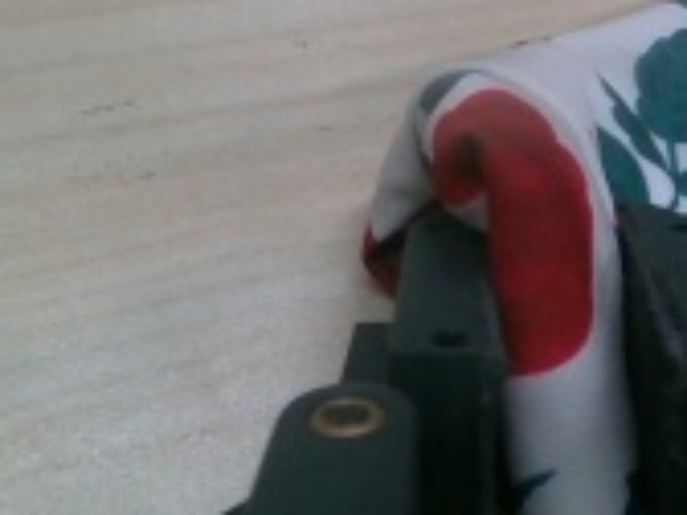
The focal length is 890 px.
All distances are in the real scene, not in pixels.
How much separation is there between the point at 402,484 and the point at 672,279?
0.107 feet

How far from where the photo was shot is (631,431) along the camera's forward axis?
0.256ft

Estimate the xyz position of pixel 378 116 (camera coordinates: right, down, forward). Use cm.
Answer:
(0.5, -2.0, 12.7)

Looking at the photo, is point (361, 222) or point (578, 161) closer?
point (578, 161)

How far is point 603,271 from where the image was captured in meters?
0.08

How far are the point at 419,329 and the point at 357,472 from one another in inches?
0.60

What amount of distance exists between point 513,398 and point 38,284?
2.37 inches

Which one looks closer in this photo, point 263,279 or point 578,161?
point 578,161

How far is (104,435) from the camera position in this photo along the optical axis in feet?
0.34

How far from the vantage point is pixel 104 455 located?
10.3 centimetres

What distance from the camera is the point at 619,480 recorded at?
0.08 meters

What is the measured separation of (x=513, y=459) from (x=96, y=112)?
0.07m

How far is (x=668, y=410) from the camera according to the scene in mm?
69

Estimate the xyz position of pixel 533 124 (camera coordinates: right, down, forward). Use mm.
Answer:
(18, -12, 81)

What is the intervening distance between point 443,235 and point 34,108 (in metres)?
0.06

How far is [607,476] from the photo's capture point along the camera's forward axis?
0.08 meters

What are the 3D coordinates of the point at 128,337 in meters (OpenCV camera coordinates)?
(-0.025, 0.009, 0.109)

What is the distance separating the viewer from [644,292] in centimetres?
7.7

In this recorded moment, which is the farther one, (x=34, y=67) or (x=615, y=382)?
(x=34, y=67)

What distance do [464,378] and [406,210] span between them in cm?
3.1

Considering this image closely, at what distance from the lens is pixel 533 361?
7.8cm
